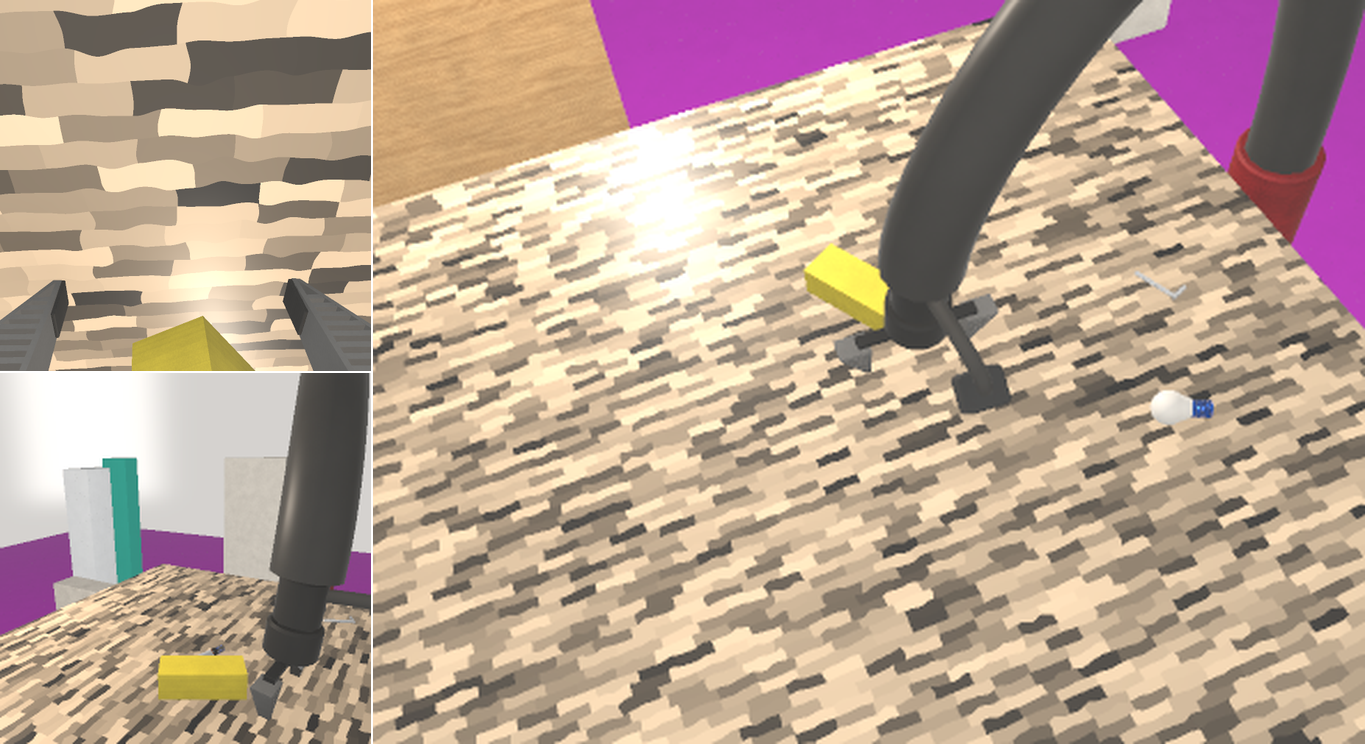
Q1. From where this photo was taken, how far away is the spot at pixel (79, 331)? Tell me briefly.
A1. I'd say 16.4 cm.

Q2. The spot at pixel (243, 280) or the spot at pixel (189, 212), farther from camera? Tell me briefly.
A2. The spot at pixel (243, 280) is more distant.

Q3. Give me the depth of the spot at pixel (224, 337). Tell me briefly.
A3. The camera is 17.8 cm from the spot at pixel (224, 337).

